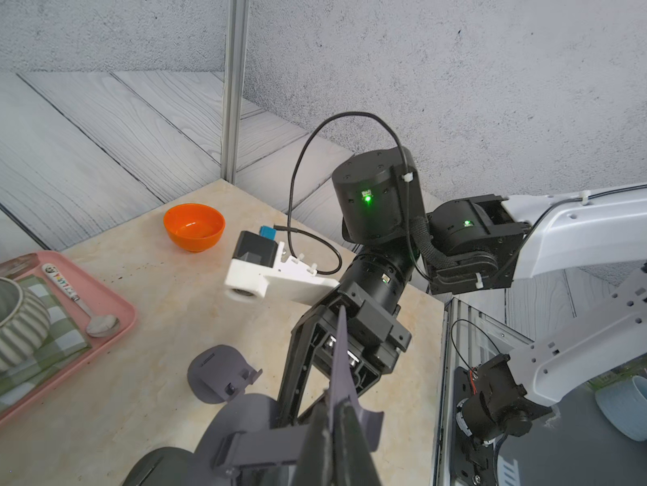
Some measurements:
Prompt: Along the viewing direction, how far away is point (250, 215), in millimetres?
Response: 705

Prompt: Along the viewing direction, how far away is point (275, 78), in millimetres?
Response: 652

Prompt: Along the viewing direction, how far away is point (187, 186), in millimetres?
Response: 696

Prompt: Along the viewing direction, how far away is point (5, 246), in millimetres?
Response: 413

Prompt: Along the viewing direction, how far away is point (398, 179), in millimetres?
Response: 204

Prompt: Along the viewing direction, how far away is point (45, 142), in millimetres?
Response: 420

